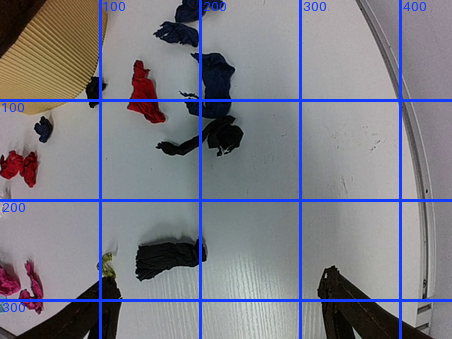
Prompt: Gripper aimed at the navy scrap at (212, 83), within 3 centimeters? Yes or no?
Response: No

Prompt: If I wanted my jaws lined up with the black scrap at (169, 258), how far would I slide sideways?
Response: Left by 5.1 centimeters

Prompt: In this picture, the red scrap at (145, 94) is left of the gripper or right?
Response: Left

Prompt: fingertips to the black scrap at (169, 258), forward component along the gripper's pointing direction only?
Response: 11.0 centimeters

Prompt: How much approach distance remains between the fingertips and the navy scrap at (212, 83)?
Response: 21.3 centimeters

